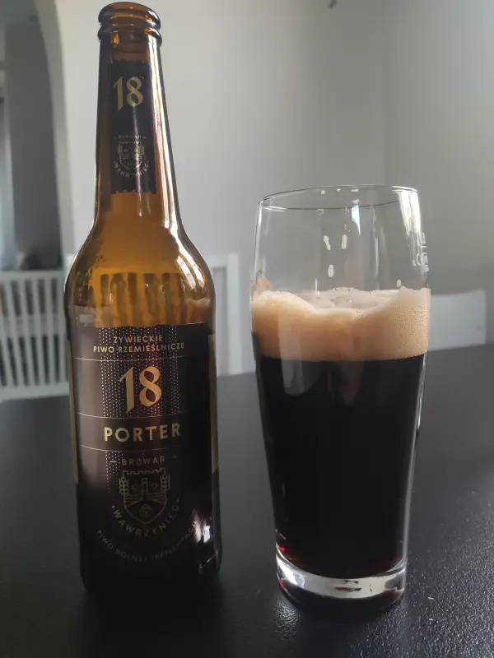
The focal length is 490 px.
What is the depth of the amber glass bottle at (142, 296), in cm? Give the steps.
Endpoints: (127, 3), (149, 589)
Physical size ≈ 27.3 cm
Apparent size = √((149 - 127)² + (589 - 3)²) = 586 px
Depth = focal length · physical size / apparent size = 490 · 27.3 / 586 = 22.8 cm
